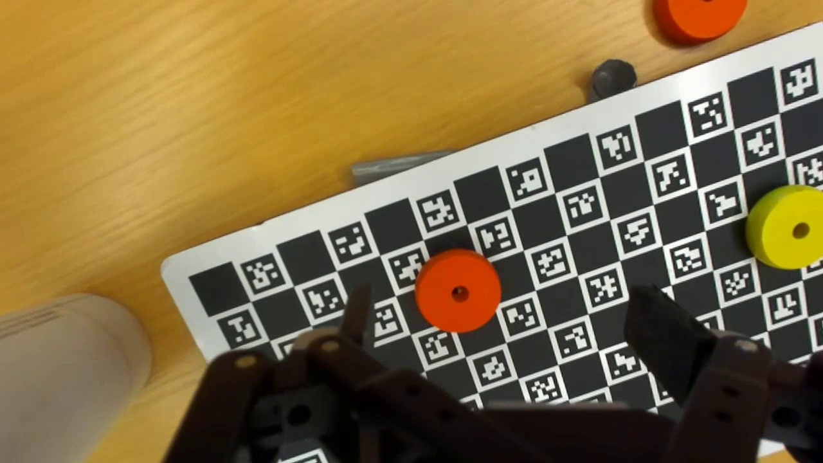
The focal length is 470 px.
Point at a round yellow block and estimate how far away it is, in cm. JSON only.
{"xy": [787, 229], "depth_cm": 20.2}
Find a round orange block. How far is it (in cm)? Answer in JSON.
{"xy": [458, 293], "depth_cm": 20.6}
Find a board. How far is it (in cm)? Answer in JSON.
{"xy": [533, 128], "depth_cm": 19.5}
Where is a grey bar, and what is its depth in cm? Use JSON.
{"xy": [399, 165], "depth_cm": 20.6}
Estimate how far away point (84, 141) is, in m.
0.209
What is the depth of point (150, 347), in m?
0.227
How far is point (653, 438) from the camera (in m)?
0.087
